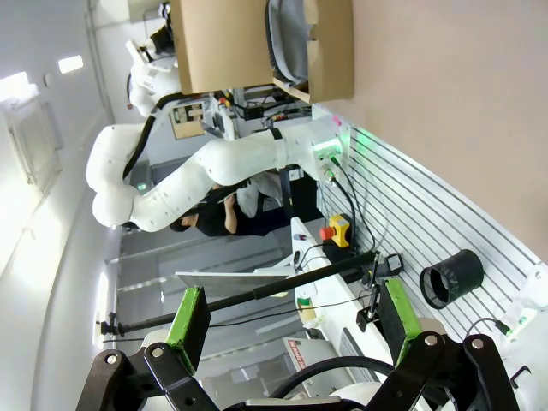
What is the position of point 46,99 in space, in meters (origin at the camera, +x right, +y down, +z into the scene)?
(-2.378, -1.176, 2.486)

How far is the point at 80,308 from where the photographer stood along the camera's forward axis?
2.477 m

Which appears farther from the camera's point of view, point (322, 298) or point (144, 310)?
point (144, 310)

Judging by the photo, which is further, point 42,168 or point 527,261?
point 42,168

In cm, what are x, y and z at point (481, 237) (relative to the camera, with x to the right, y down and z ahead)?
(36.5, 4.4, 46.5)

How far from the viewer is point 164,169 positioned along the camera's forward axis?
4.724 m

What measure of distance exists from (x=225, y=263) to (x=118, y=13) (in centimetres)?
488.6

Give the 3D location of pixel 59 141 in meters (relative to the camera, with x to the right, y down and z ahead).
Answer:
(-2.330, -0.767, 2.761)

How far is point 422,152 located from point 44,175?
10.155 feet

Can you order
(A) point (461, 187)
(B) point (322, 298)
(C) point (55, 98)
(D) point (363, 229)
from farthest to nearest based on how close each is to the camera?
1. (C) point (55, 98)
2. (B) point (322, 298)
3. (D) point (363, 229)
4. (A) point (461, 187)

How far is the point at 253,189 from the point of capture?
2860 millimetres

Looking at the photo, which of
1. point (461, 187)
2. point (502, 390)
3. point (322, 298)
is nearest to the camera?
point (502, 390)

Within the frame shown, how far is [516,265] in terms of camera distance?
38.7 cm

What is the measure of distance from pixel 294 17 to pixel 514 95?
17.44 inches

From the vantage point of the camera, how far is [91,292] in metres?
2.799

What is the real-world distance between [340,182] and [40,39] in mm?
3773

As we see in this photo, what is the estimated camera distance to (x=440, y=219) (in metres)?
0.568

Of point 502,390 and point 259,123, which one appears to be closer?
point 502,390

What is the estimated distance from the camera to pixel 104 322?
53.5 cm

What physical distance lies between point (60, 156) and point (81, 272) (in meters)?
1.279

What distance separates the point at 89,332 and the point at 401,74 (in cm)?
313.2

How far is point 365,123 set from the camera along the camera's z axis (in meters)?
0.501

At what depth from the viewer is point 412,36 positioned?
0.324m
